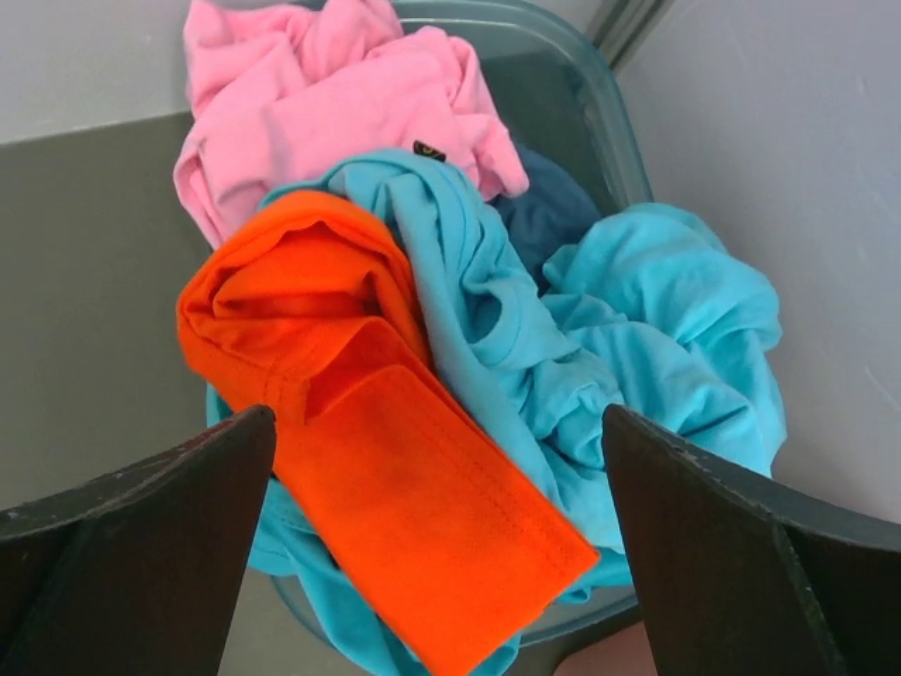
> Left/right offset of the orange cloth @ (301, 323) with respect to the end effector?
Left: 0.045 meters.
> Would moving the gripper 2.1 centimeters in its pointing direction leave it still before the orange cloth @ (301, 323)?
Yep.
